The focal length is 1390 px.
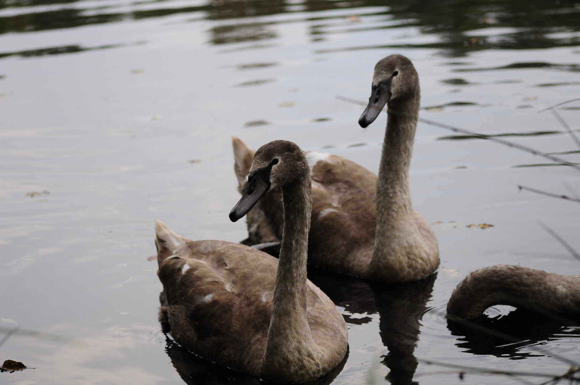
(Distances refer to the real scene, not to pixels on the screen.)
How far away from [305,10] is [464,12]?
5913 millimetres

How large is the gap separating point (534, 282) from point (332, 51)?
21.1 meters

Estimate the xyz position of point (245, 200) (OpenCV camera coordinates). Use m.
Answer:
(-0.32, 0.06, 10.12)

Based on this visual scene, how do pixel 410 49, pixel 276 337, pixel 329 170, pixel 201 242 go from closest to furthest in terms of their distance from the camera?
pixel 276 337 < pixel 201 242 < pixel 329 170 < pixel 410 49

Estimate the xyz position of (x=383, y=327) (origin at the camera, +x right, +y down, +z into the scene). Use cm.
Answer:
(85, 122, 1262)

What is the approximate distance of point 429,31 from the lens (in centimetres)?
3553

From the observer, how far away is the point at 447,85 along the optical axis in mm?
26359

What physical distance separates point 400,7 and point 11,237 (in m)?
26.9

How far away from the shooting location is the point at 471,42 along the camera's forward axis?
3253cm

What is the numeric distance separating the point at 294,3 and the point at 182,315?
35.7 m

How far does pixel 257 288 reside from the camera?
38.4 ft

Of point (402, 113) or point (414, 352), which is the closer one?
point (414, 352)

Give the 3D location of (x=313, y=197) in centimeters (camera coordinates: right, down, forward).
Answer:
(27, 6, 1591)

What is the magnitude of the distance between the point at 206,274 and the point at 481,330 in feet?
8.02

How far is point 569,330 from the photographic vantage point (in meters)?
11.7

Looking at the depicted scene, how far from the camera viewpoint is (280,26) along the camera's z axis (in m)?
39.5

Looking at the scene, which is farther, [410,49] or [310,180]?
[410,49]

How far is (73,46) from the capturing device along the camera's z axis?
3656 centimetres

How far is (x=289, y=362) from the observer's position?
34.8 ft

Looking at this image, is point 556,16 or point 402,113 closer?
point 402,113

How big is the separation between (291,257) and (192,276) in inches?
71.5

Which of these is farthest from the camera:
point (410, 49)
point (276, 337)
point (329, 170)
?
point (410, 49)

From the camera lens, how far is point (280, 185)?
34.3 ft
